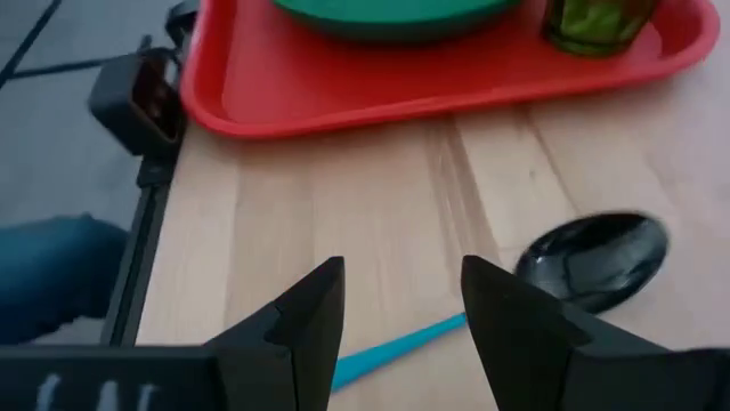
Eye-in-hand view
### Do you have the tray in sight?
yep

### Find a spoon and give the pixel.
(593, 257)

